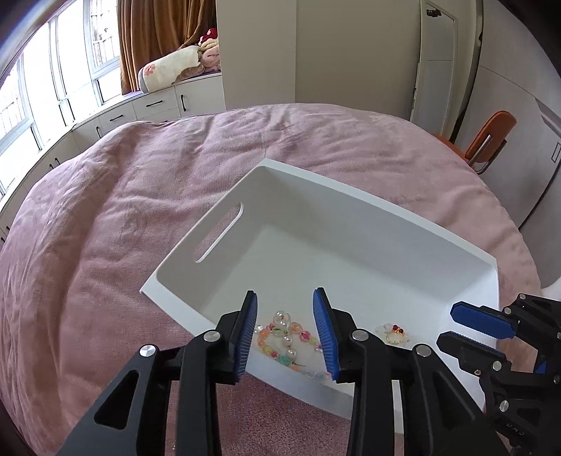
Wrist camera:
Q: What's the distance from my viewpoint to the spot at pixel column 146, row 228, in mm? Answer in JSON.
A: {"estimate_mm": 276}
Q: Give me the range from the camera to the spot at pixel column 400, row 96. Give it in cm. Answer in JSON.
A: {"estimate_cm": 103}
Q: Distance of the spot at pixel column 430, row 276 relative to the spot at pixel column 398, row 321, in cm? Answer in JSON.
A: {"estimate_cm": 6}
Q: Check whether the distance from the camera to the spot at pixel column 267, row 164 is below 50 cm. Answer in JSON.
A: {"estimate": true}
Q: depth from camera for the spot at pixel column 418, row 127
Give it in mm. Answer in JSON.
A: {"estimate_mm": 544}
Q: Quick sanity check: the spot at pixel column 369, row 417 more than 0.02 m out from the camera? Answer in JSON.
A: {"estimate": true}
